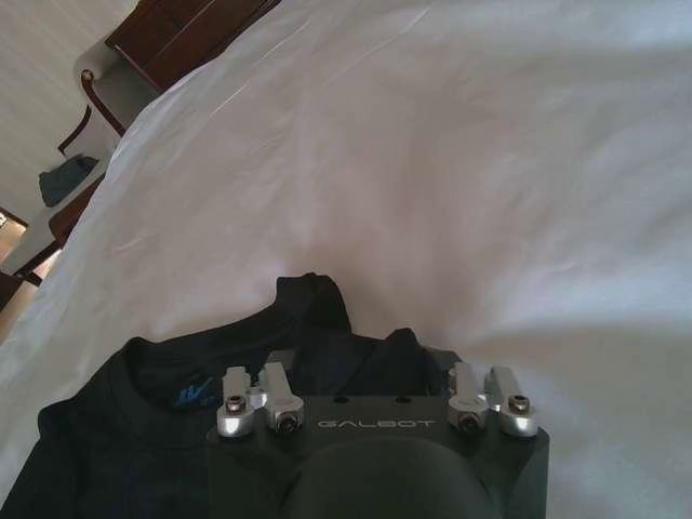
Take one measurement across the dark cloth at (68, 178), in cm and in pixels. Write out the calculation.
Real size ~ 42.2 cm
Edge pixels: (41, 192), (94, 165)
Size in the image = sqrt((94 - 41)**2 + (192 - 165)**2) = 59 px
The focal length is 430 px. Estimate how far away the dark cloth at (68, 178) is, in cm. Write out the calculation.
Distance = focal length * real size / size in the image = 430 * 42.2 / 59 = 307.6 cm
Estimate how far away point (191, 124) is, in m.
0.768
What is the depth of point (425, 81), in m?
0.346
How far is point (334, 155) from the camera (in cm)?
36.6
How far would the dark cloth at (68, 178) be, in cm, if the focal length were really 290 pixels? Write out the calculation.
Distance = focal length * real size / size in the image = 290 * 42.2 / 59 = 207.4 cm
